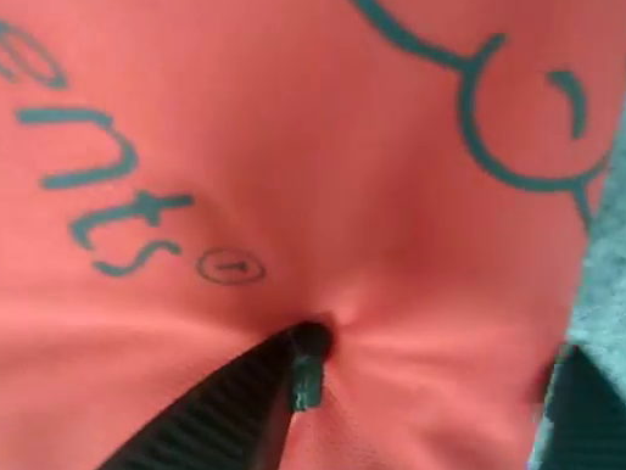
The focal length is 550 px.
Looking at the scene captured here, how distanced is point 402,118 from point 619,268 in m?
0.06

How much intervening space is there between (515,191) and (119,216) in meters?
0.07

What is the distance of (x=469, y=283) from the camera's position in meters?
0.11

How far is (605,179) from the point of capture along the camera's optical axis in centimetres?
9.4

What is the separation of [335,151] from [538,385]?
0.07 metres

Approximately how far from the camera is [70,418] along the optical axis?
0.14 metres

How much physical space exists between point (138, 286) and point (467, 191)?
0.227 ft

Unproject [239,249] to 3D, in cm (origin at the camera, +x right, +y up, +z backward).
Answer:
(-1.4, -0.3, -11.0)

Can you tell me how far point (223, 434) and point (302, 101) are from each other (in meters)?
0.06

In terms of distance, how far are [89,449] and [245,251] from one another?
2.78 inches

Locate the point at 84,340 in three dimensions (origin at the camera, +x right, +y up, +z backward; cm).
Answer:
(-5.0, -2.3, -12.4)

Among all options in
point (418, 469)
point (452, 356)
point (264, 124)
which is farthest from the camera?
point (418, 469)

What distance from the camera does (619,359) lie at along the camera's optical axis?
128 mm

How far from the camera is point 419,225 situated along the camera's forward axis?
0.10 m

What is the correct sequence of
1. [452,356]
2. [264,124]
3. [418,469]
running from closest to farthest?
[264,124] < [452,356] < [418,469]

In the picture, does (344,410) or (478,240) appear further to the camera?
(344,410)

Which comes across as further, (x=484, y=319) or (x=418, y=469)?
(x=418, y=469)

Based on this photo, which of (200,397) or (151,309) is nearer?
(200,397)

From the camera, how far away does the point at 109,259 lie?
0.11m

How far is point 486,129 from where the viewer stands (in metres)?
0.09

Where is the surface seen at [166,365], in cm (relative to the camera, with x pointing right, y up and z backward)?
(-3.3, -3.0, -12.8)

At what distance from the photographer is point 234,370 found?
0.11 metres

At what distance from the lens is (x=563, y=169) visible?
9.2 cm
